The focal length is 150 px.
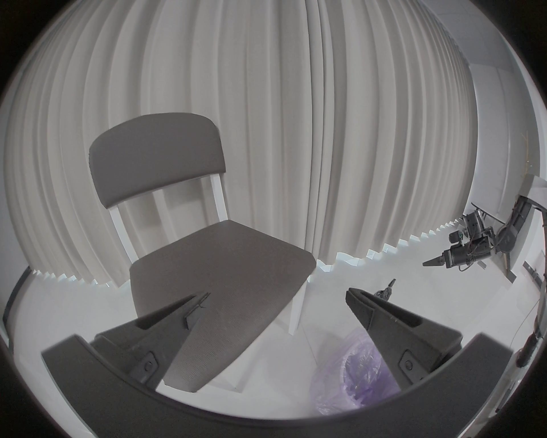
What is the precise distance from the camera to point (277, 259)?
0.335 metres

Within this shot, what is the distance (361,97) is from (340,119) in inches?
6.91

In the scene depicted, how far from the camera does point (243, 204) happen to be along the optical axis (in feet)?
2.132

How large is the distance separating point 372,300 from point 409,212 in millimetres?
1304

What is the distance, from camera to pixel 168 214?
522 mm

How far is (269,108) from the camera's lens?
1.448 ft

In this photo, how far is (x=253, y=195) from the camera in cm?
67.5

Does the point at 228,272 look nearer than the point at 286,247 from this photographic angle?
Yes

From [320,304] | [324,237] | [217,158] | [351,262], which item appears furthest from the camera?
[351,262]

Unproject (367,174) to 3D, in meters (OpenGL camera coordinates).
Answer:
(0.516, 0.246, -0.702)

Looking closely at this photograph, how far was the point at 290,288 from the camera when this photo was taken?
266mm

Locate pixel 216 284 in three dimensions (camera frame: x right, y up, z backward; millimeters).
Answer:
(-112, -126, -265)

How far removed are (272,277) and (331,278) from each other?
67.3 cm

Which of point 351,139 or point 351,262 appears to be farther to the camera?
point 351,262

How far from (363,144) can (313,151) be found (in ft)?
1.067

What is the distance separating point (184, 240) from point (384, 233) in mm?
1121

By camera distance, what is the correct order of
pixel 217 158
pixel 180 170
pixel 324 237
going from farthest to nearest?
pixel 324 237
pixel 217 158
pixel 180 170

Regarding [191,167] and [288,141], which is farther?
[288,141]

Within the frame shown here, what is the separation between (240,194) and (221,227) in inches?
7.76

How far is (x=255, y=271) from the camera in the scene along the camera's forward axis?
0.302 m

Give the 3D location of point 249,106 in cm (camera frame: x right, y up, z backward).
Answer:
(-9.4, 45.1, -49.4)

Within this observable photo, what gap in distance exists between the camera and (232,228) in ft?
1.545

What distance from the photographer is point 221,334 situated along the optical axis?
0.177 m
